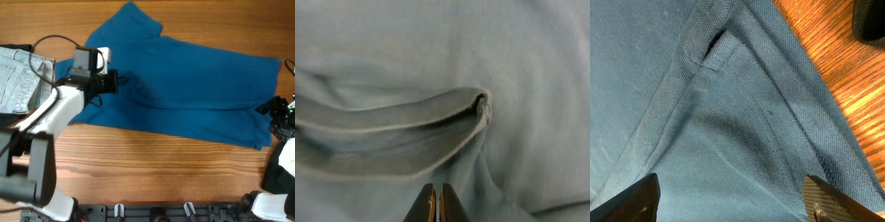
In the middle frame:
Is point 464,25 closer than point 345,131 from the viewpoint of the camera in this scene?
No

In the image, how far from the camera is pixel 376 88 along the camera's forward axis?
0.514 feet

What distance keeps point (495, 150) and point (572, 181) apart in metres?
0.082

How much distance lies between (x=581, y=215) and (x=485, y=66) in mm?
151

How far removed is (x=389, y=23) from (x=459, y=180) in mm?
118

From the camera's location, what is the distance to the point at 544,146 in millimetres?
202

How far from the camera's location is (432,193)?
0.084 m

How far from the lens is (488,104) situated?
0.185 m

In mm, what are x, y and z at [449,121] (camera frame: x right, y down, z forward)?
(5, 7, 173)

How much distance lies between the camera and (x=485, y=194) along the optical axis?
0.585ft

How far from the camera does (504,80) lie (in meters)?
0.193

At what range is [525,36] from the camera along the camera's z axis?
0.205m

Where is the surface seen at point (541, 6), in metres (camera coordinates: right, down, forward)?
(0.088, -0.092, 0.214)

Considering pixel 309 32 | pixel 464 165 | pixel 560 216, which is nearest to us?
pixel 309 32

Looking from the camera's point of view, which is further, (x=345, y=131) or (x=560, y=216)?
(x=560, y=216)

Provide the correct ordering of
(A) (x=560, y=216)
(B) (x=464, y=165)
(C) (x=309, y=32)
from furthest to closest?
(A) (x=560, y=216) > (B) (x=464, y=165) > (C) (x=309, y=32)

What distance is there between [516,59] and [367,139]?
0.132m

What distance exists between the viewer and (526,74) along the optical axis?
201 millimetres

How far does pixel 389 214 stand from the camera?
0.156 metres

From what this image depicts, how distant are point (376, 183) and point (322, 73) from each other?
0.076 meters

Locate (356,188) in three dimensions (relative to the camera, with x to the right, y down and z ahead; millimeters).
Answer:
(-53, 48, 150)

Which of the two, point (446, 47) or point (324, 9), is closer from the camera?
point (324, 9)

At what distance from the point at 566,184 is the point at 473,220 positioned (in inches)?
3.54
